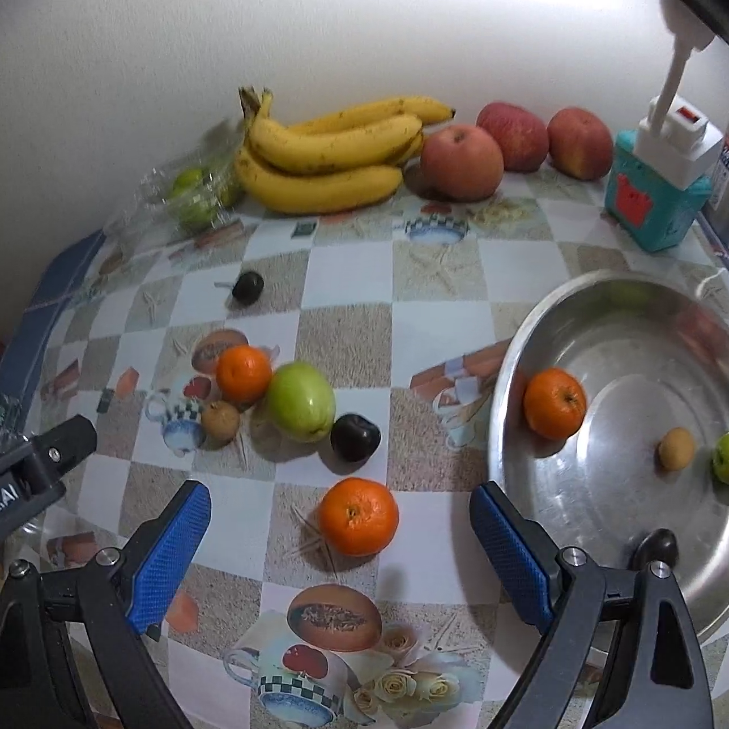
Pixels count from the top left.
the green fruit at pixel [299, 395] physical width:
37 millimeters
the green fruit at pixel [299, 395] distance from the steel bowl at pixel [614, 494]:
186 millimeters
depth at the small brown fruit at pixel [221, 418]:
202 millimeters
